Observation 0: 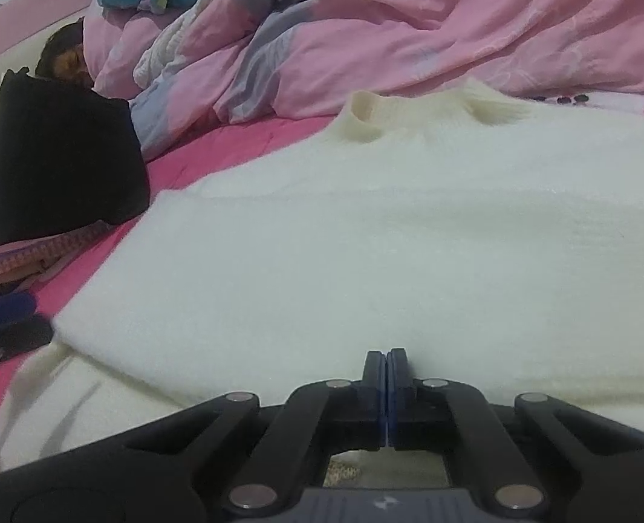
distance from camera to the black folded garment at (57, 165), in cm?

50.1 centimetres

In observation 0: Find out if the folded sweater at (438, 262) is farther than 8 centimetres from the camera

yes

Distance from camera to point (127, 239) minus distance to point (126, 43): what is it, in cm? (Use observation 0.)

-35.9 centimetres

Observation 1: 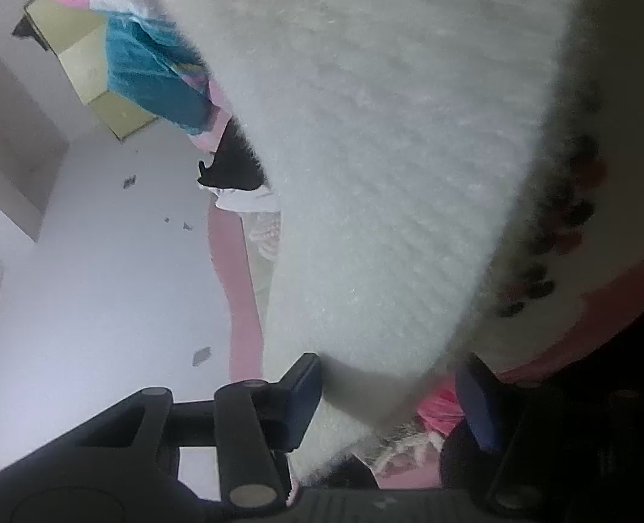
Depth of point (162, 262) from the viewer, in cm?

197.9 centimetres

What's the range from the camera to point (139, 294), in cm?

193.3 centimetres

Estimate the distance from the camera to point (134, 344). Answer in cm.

179.4 centimetres

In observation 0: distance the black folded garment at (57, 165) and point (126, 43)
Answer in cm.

35.4 centimetres

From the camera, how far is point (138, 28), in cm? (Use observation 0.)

71.6 centimetres

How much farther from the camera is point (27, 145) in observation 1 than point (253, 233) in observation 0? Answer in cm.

248.2 centimetres

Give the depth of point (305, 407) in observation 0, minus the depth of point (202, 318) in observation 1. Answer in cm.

-164.4 centimetres

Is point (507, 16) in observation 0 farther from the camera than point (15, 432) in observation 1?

no

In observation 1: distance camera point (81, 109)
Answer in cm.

271.1 centimetres

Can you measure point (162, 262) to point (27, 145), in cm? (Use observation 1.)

184.7 centimetres

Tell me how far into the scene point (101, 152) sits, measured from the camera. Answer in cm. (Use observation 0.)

54.7 centimetres

